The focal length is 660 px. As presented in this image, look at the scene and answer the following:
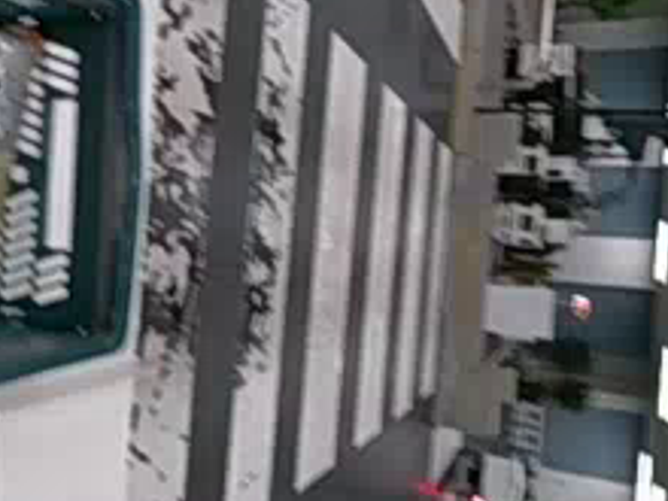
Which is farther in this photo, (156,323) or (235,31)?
(235,31)

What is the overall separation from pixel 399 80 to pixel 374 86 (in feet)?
1.903

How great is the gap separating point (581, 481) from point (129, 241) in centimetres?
1478.4

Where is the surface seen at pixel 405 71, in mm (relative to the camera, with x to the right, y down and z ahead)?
(464, -1224, 4623)

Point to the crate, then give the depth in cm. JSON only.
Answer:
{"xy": [110, 326], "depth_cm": 35.2}

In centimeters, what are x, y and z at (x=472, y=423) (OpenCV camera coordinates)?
(128.9, 166.8, 662.7)

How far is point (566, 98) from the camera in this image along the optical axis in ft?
28.308

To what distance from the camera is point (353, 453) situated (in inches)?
160.61

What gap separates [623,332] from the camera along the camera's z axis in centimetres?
1365.7

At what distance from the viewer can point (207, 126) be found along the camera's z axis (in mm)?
2175

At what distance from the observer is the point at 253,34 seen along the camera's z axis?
96.38 inches

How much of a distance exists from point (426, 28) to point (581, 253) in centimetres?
991.3

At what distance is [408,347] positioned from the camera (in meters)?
5.302

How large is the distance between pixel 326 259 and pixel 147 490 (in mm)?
1643

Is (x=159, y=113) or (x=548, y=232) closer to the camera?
(x=159, y=113)

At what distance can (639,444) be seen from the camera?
1342.4cm

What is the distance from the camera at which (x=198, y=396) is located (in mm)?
2249
